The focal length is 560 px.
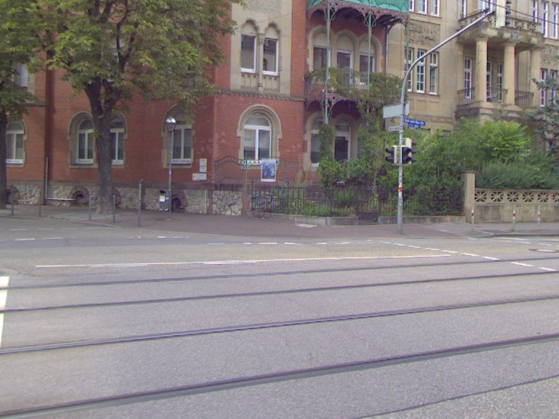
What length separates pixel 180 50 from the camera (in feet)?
62.5

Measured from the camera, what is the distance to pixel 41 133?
95.7 ft

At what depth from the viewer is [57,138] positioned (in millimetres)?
28997

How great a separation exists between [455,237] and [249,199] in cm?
960

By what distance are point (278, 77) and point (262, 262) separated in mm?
16954

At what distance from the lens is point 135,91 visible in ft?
87.7

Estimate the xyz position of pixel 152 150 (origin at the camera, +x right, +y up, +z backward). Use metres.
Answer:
(-5.93, 2.69, -26.00)

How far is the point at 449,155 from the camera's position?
2253 centimetres

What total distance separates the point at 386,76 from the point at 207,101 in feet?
27.2

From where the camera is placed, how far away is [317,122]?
2429 centimetres

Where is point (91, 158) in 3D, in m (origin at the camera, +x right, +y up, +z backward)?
(-9.50, 2.48, -28.22)

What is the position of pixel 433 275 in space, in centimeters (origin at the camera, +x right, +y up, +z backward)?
(241, -98, -879)

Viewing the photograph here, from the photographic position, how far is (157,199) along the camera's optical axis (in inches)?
828

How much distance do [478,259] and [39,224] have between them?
12.8 m

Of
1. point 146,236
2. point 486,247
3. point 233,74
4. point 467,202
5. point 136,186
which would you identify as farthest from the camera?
point 136,186

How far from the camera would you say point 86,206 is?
23930mm

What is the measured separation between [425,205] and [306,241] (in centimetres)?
1009

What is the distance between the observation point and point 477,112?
92.5ft

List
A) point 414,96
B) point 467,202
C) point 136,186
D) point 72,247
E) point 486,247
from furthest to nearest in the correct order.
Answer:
point 414,96 > point 136,186 > point 467,202 > point 486,247 > point 72,247

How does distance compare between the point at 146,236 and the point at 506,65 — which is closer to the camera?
the point at 146,236

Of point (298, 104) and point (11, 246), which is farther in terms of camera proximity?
point (298, 104)

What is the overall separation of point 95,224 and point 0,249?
21.1ft

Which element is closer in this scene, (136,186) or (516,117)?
(136,186)
